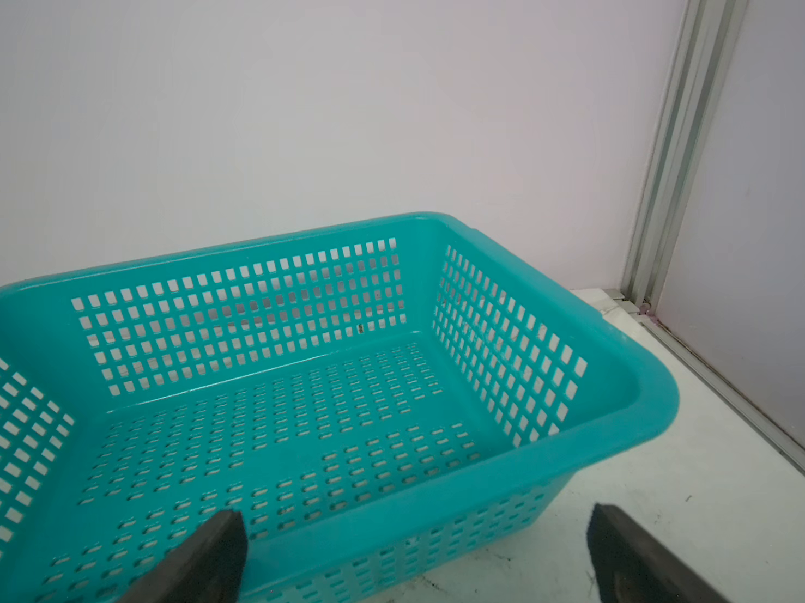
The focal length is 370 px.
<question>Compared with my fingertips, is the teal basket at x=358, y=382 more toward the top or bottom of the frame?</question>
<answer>top</answer>
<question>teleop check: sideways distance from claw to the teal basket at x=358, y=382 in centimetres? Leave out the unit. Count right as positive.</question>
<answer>-4.1</answer>
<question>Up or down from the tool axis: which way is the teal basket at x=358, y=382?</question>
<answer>down</answer>
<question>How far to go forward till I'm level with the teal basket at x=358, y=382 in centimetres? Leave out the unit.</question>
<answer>18.6</answer>
